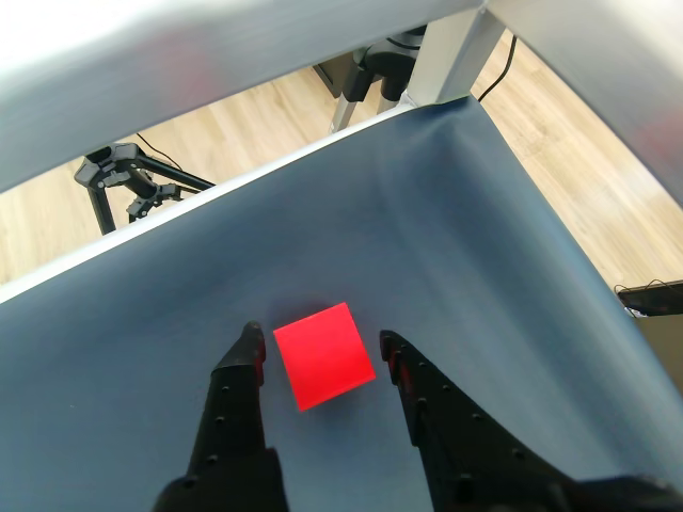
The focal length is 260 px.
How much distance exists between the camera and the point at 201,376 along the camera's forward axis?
15.4cm

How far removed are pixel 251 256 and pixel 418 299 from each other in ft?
0.367

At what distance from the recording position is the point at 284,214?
0.178 m

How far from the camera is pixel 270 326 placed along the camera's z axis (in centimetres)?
16.1

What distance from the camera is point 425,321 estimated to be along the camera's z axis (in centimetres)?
16.6

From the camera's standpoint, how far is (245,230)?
174 millimetres

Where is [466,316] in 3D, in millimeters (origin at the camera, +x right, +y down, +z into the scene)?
(85, 39, 168)

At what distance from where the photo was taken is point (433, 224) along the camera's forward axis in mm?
182

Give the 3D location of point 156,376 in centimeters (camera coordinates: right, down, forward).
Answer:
(-10.4, 7.0, 15.3)

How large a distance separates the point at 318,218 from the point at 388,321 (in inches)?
3.23

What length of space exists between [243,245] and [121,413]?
117 mm

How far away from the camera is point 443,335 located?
0.540ft

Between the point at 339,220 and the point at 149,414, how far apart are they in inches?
6.32

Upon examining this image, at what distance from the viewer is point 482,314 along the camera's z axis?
0.168m

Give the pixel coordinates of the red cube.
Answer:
(323, 356)
